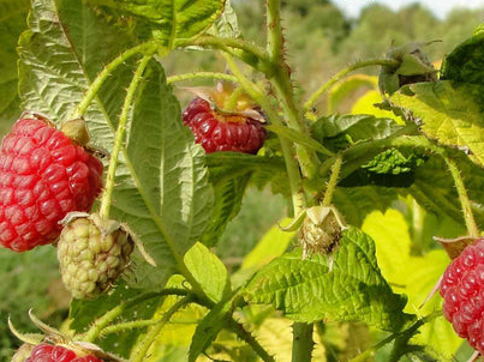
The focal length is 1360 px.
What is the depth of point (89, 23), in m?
0.234
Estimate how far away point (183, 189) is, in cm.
24.5
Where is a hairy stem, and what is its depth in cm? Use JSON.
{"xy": [121, 137], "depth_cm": 21.8}
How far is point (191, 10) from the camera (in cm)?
21.8
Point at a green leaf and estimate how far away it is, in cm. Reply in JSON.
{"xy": [151, 133], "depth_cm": 24.1}
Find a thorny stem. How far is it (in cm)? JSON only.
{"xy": [279, 58], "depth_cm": 23.7}
